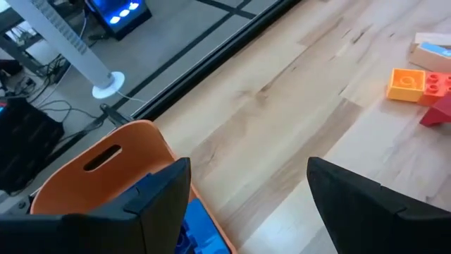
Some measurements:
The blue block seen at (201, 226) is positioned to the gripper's left.
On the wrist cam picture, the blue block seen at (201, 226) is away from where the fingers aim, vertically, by 94 millimetres down.
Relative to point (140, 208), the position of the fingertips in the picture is higher.
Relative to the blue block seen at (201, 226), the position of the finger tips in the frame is higher.
